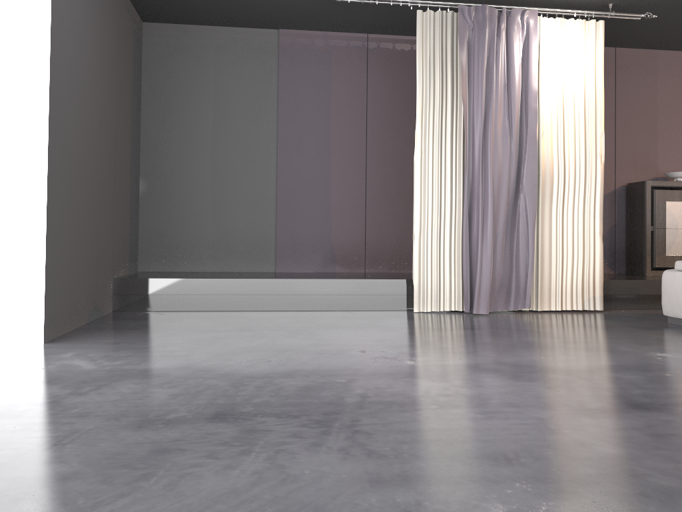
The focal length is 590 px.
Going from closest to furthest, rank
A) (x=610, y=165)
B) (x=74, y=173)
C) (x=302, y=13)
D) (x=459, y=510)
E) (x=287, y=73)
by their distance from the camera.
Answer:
(x=459, y=510) → (x=74, y=173) → (x=302, y=13) → (x=287, y=73) → (x=610, y=165)

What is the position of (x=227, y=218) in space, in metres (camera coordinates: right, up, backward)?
(-1.25, 0.09, -6.47)

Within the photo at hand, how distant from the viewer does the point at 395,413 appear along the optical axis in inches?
90.8

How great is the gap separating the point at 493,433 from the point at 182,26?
5.73 m

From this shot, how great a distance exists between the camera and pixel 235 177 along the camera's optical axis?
6.49m

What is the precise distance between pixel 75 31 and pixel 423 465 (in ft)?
12.7

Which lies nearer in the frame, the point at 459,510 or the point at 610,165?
the point at 459,510

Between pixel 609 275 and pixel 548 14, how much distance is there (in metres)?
2.93

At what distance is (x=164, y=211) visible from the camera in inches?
252

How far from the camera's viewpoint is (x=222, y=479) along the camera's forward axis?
166 centimetres

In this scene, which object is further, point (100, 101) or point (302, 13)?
point (302, 13)

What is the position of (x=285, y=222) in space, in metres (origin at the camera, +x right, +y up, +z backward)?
(-0.62, 0.05, -6.53)

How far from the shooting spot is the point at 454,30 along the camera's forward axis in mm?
5612

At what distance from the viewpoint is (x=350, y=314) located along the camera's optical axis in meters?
5.32

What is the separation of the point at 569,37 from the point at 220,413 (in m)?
5.09

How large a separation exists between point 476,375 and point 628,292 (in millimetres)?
3686

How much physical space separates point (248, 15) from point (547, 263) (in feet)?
12.9

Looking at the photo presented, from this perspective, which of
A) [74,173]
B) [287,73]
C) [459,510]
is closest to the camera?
[459,510]

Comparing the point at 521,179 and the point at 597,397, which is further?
the point at 521,179

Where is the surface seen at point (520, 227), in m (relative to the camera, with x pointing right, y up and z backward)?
(1.68, -0.01, -5.53)

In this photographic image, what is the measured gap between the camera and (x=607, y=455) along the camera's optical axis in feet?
6.15

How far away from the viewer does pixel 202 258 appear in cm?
643

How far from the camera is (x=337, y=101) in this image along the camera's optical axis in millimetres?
6621
